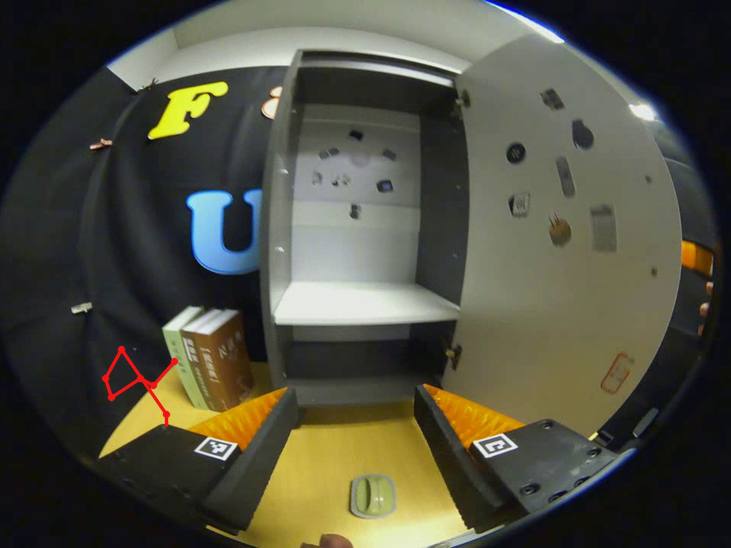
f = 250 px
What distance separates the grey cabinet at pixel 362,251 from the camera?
Approx. 68.0 cm.
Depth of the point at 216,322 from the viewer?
Approx. 44.6 cm.
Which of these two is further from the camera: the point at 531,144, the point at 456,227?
The point at 456,227.
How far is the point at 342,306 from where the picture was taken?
Approx. 44.2 cm.
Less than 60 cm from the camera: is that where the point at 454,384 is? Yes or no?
Yes.
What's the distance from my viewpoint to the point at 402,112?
Approx. 61.9 cm.
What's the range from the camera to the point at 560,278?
Approx. 22.6 cm.
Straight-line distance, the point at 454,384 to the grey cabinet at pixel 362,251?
Approx. 45.6 cm.
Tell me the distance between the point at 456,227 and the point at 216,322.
Approx. 57.3 cm.
